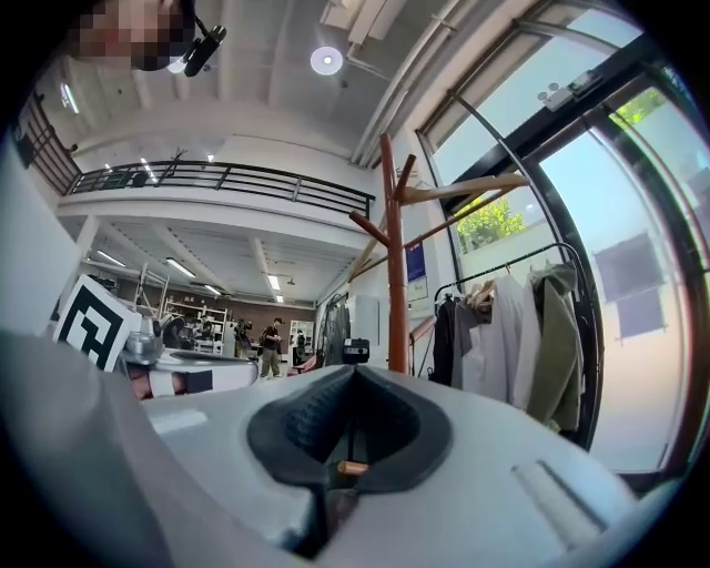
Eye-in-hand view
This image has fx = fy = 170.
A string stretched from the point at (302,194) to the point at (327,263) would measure 5 feet.
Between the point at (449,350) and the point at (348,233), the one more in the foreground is the point at (449,350).
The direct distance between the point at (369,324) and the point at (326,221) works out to 5 feet.
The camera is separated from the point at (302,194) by 8 feet.
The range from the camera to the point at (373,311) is 7 feet.
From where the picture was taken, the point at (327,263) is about 11 feet away.
